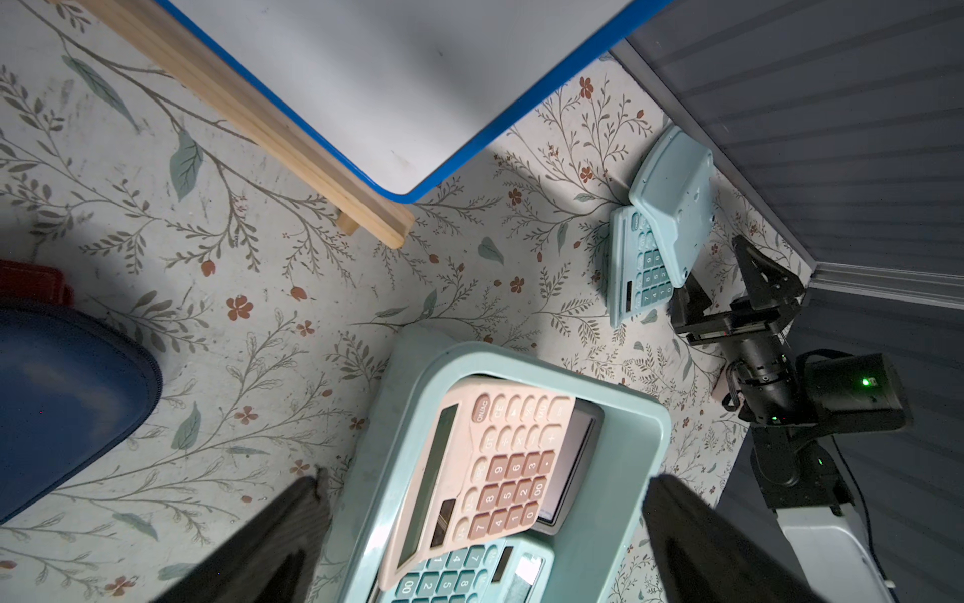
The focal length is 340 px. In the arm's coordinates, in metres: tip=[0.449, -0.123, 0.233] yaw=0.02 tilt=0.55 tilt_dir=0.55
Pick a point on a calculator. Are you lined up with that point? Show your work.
Calculator: at (487, 461)
Going straight down, the gripper lands at: (360, 317)
Gap right in the picture: about 0.059 m
Gap up in the picture: about -0.076 m
Picture right, in the arm's axes = (cos(yaw), sin(yaw)) = (cos(0.02), sin(0.02)) = (1.000, 0.020)
Picture up, in the arm's axes = (-sin(yaw), cos(yaw)) = (-0.020, 1.000)
Move = gap right * picture right + gap up * picture up = 0.059 * (1.000, 0.020) + (-0.076) * (-0.020, 1.000) = (0.061, -0.075) m
New position = tip + move = (0.449, -0.123) + (0.061, -0.075) = (0.510, -0.198) m
Distance to move = sqrt(0.061^2 + (-0.075)^2) = 0.097 m
Lined up (within 0.02 m)? 0.097 >= 0.02, so no
